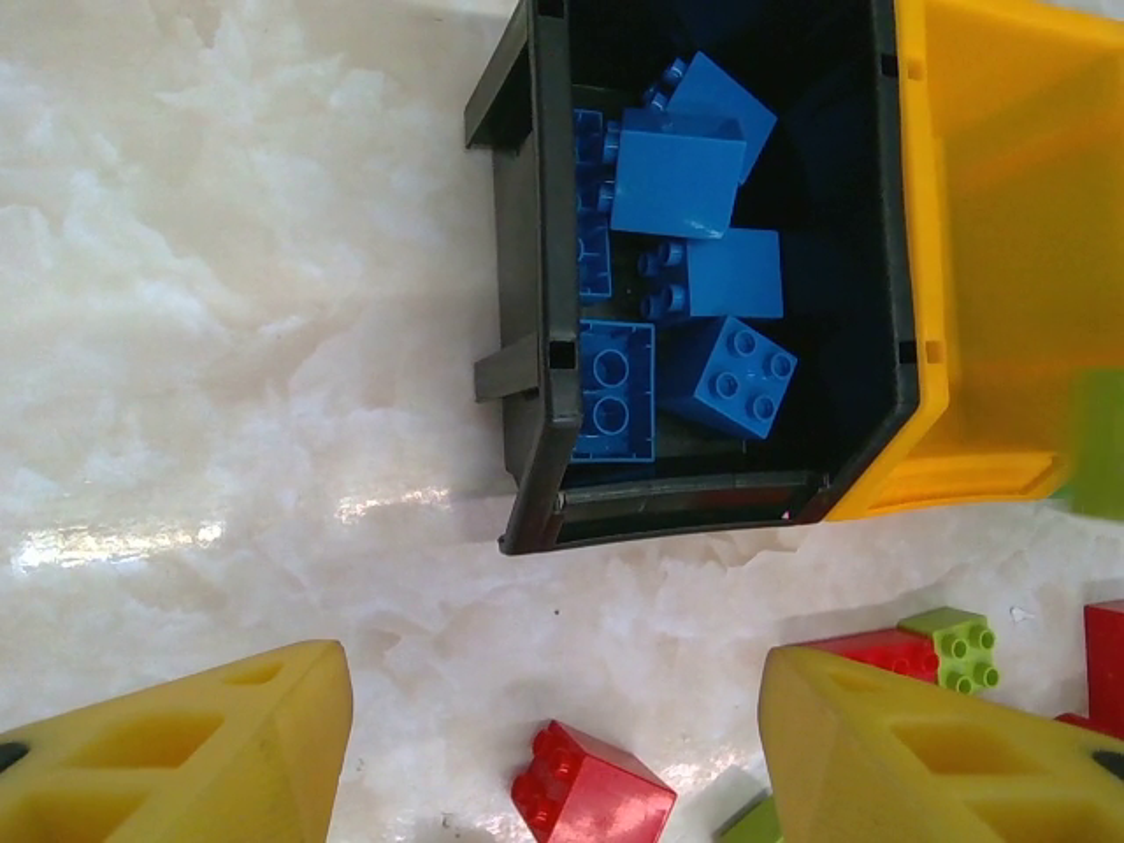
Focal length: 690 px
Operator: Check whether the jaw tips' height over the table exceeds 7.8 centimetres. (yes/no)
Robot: Yes.
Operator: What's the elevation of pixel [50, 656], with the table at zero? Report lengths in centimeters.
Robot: About 0.0 centimetres.
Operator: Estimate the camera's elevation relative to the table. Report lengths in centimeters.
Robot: About 23.8 centimetres.
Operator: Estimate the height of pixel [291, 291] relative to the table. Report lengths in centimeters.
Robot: About 0.0 centimetres.
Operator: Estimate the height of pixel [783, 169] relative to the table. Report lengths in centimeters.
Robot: About 3.5 centimetres.
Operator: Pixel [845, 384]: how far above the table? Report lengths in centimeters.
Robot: About 5.8 centimetres.
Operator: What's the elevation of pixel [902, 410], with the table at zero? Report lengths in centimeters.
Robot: About 7.8 centimetres.
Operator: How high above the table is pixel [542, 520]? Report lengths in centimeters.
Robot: About 4.4 centimetres.
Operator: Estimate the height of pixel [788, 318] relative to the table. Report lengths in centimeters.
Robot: About 3.3 centimetres.
